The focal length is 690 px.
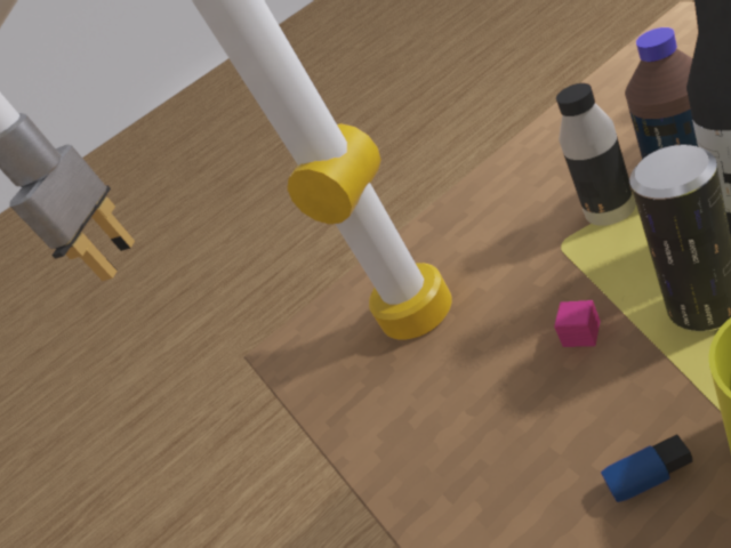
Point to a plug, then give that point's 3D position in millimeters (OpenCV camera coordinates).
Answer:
(645, 468), at (173, 120, 417)

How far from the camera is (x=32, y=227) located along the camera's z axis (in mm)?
721

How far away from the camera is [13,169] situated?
0.705 metres

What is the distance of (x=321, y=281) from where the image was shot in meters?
2.154

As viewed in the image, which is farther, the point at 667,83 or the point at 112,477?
the point at 112,477

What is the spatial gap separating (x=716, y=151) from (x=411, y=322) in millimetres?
282

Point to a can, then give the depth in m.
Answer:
[688, 235], 0.433 m

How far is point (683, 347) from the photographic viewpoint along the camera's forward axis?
489mm

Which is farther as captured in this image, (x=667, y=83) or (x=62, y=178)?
(x=62, y=178)

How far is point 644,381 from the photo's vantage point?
0.485m

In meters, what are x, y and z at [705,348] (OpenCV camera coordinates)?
(0.242, 0.053, 0.480)

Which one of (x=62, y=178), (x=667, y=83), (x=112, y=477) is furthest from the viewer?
(x=112, y=477)

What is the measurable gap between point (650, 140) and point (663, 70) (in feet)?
0.205

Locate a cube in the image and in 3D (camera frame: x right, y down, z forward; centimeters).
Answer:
[577, 323], at (16.2, 3.8, 51.9)

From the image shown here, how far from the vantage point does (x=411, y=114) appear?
273.8 cm

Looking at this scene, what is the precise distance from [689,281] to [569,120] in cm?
18.3

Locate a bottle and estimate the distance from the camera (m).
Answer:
[594,156], 0.579 m

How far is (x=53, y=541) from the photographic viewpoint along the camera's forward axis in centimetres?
183.5

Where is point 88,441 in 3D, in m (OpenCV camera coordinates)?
(-0.808, 0.491, 2.096)

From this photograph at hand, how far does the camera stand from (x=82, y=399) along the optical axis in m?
2.287

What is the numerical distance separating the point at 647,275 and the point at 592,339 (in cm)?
8.2
